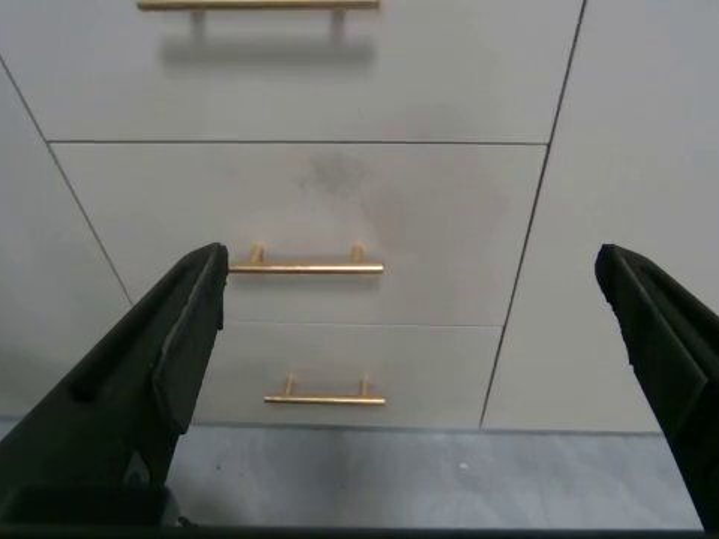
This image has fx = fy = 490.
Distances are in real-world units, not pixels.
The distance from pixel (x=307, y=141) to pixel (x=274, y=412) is 49.1 centimeters.
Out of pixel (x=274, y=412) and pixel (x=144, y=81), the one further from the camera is pixel (x=274, y=412).
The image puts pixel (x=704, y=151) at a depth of 40.7 centimeters.
